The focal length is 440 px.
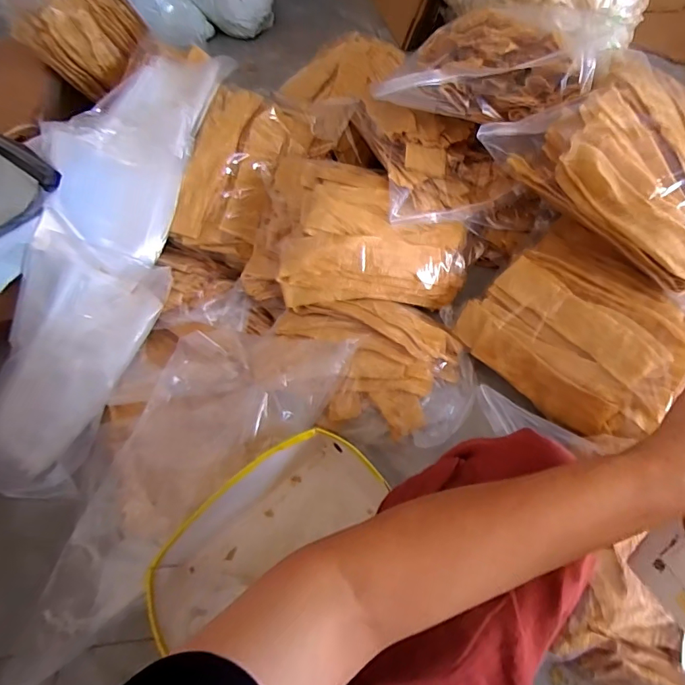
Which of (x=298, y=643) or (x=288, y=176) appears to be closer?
(x=298, y=643)

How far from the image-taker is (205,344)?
0.853 m

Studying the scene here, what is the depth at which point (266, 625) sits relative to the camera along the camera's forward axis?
0.274 metres

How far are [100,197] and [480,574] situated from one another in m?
0.875

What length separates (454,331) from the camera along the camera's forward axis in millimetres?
856

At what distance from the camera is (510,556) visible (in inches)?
11.25

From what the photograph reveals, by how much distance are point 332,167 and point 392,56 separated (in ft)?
1.429

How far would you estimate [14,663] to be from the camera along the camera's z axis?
73.5 centimetres

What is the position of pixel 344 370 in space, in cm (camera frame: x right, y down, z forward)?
(1.3, 4.2, 80.9)

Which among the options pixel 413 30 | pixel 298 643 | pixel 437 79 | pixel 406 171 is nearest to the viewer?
pixel 298 643

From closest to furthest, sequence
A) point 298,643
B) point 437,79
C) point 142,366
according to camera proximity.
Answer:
point 298,643, point 437,79, point 142,366

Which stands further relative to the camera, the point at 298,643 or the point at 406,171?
the point at 406,171

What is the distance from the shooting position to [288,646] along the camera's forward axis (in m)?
0.268

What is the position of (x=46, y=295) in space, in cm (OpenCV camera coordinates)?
(-51.4, -9.6, 87.7)

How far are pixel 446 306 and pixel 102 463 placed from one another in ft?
2.168

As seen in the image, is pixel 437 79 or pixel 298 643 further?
pixel 437 79

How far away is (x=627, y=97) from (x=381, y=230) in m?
0.469

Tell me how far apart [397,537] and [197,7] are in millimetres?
1703

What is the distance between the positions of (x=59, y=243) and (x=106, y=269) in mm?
82

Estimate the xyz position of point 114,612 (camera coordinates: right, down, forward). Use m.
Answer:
(-0.328, 0.393, 0.784)

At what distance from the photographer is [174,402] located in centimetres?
84.3

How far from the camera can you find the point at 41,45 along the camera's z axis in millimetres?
975

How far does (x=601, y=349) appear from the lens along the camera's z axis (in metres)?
0.686
